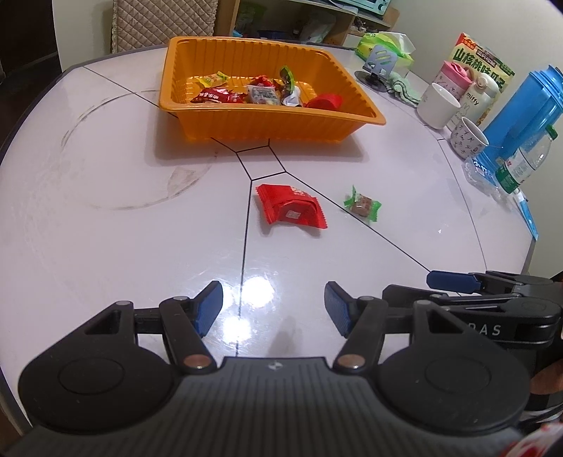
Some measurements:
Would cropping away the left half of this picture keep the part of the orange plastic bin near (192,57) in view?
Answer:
No
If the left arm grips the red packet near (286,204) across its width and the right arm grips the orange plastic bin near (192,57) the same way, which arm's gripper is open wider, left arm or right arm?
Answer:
Right arm
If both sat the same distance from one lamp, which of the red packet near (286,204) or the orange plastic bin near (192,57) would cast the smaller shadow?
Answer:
The red packet
